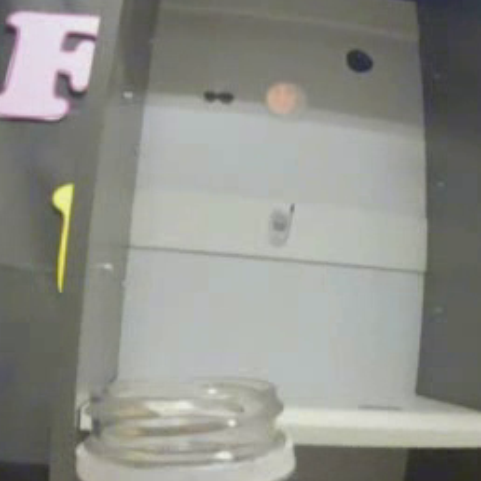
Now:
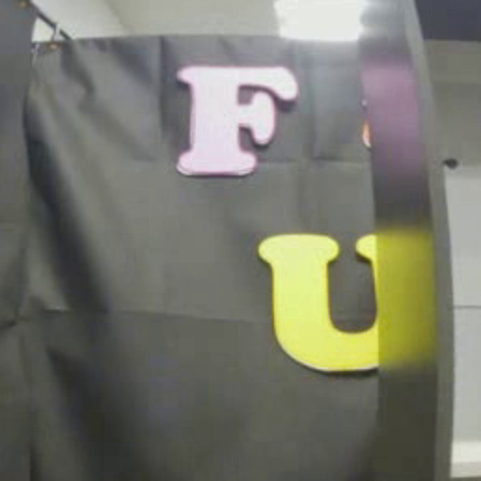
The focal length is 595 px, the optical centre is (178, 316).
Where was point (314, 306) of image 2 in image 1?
hidden
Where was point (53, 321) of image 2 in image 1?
out of view
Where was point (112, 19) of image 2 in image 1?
out of view
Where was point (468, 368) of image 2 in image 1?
[208, 323]
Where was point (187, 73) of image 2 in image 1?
[17, 18]
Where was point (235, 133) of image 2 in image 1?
[53, 78]
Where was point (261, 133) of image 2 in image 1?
[79, 80]
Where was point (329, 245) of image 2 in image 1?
hidden
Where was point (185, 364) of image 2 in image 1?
out of view
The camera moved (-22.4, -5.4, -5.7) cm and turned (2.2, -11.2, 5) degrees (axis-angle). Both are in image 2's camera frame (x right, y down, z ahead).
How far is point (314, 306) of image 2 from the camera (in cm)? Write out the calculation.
Match in image 1: hidden, so can't triangulate
Depth by eye ~ 122.3 cm
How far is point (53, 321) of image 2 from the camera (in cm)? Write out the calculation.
Match in image 1: out of view, so can't triangulate
Depth by eye ~ 123.0 cm
